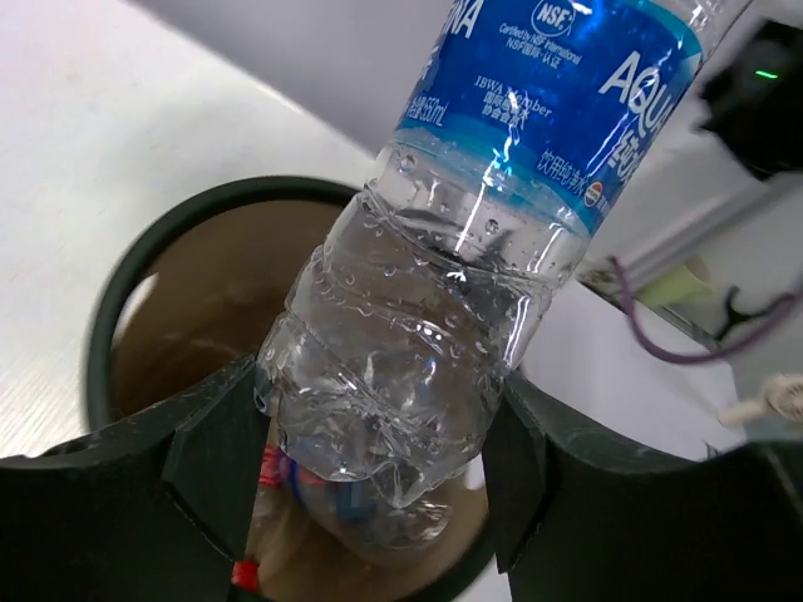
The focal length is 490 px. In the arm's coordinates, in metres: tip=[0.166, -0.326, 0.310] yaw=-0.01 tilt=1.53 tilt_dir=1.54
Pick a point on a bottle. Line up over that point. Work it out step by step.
Bottle: pixel (414, 326)
Where the gripper would land: (374, 361)
Offset right in the image ≈ -0.006 m (measured parallel to the ground, though from here the point appears right of the landing spot)
Offset up in the image ≈ -0.010 m (measured parallel to the ground, though from here the point appears above the landing spot)
Image right, in the arm's axes = (cos(yaw), sin(yaw)) = (cos(-0.01), sin(-0.01)) = (1.000, -0.010)
Image up, in the arm's axes = (-sin(yaw), cos(yaw)) = (0.010, 1.000)
Move = offset right × image right + offset up × image up = -0.006 × (1.000, -0.010) + (-0.010) × (0.010, 1.000) = (-0.006, -0.010) m
New position = tip + move = (0.166, -0.326) + (-0.006, -0.010) = (0.160, -0.336) m
Distance to move = √((-0.006)² + (-0.010)²) = 0.012 m
Lined up already (within 0.02 m)? 0.012 < 0.02, so yes
